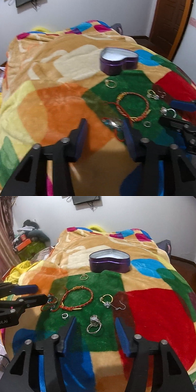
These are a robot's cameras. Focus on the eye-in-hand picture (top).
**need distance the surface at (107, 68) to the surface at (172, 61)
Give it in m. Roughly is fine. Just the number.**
1.22

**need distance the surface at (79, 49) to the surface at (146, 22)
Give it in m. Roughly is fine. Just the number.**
2.06

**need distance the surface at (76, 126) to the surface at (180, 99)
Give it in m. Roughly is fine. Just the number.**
0.22

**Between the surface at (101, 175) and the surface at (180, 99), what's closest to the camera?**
surface at (101, 175)

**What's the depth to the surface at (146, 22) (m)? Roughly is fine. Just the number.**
1.42

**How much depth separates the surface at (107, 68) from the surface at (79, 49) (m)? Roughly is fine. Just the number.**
0.08

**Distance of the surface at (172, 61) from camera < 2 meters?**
yes

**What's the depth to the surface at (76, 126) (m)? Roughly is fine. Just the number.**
0.12

